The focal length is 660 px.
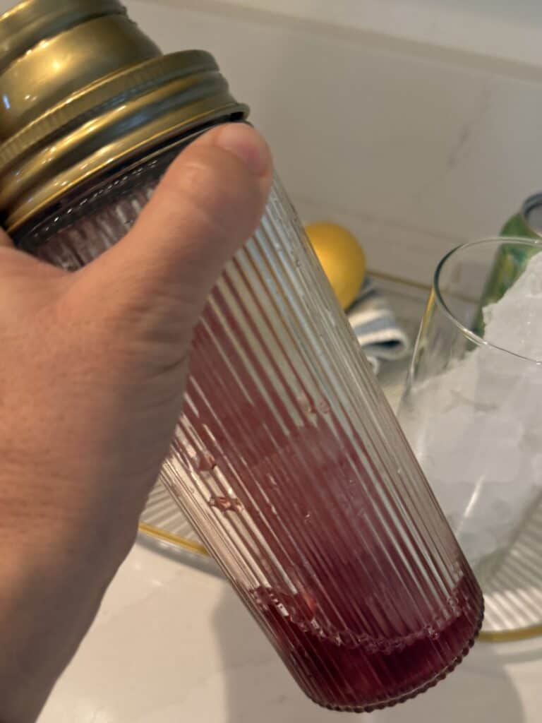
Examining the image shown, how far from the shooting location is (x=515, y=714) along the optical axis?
0.97ft

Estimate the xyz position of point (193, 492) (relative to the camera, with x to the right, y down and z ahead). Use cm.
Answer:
(-3, 5, 24)

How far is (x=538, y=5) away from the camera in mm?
346

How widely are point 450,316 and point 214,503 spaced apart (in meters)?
0.13

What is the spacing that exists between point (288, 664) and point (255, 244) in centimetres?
18

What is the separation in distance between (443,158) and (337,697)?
12.3 inches

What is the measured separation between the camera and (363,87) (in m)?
0.40

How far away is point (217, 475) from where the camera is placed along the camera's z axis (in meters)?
0.23

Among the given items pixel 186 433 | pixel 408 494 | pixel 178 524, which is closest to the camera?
pixel 186 433

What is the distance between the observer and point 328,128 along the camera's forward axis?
43 centimetres

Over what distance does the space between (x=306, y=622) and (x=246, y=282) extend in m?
0.14

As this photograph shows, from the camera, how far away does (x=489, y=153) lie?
402mm

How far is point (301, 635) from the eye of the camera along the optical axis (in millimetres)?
268

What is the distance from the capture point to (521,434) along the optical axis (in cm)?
28

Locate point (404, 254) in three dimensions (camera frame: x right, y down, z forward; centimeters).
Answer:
(10, -8, 47)

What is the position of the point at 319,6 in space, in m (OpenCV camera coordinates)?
(0.03, -0.21, 0.39)

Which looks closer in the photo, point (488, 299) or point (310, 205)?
point (488, 299)

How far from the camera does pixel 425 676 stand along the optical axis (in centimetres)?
28

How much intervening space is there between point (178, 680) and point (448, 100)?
0.35m

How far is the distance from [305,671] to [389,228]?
11.8 inches

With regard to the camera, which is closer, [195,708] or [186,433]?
[186,433]

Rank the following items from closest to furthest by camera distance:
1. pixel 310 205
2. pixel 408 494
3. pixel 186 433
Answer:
pixel 186 433
pixel 408 494
pixel 310 205

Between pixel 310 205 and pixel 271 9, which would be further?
pixel 310 205
